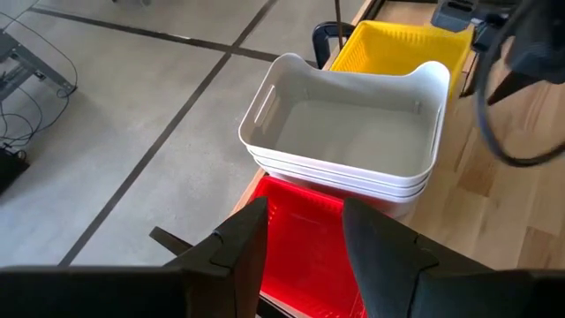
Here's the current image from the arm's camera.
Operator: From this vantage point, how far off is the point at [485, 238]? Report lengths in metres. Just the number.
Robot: 0.338
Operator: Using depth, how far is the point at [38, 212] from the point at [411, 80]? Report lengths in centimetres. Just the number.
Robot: 233.3
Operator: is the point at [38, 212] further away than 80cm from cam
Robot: yes
